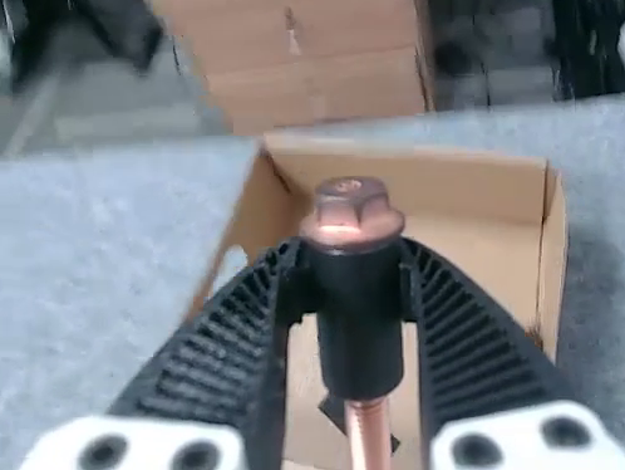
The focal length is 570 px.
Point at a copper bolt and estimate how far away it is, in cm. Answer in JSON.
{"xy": [367, 417], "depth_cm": 13.8}
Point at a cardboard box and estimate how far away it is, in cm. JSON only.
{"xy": [487, 210], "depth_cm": 35.4}
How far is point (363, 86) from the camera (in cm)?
120.5
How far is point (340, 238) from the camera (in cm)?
11.6
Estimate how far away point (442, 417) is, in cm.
8.2
